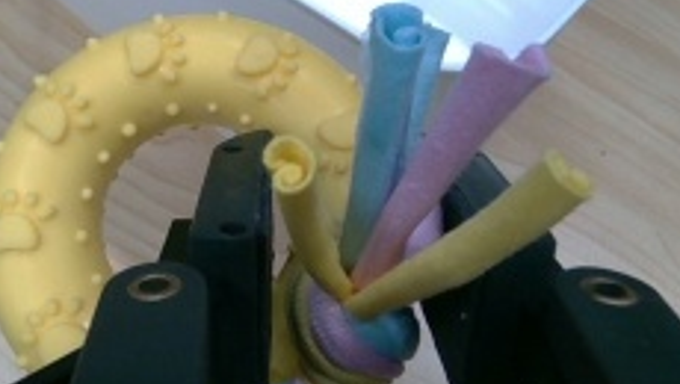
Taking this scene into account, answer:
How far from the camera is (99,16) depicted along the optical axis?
28.3 centimetres

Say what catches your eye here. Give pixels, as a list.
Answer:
- yellow ring toy [113,149]

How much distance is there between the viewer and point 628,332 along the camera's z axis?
69 mm

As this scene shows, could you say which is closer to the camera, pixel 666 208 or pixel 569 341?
pixel 569 341

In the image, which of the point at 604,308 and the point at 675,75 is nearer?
the point at 604,308

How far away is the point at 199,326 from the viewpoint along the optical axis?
0.067 m

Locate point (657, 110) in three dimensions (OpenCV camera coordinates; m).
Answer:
(0.164, -0.043, 0.344)

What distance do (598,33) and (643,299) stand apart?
319 mm

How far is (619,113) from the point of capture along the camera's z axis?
1.116 feet

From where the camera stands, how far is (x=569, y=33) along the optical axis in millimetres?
356

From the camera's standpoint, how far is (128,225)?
28.7 centimetres

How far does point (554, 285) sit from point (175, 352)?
0.044m

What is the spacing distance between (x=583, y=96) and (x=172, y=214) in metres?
0.218

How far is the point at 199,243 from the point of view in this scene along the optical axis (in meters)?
0.078

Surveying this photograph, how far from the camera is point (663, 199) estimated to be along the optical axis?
12.78 inches

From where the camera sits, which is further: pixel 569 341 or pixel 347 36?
pixel 347 36

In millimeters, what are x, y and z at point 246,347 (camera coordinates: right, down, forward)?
(-12, 20, 81)

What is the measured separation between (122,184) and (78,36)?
88mm
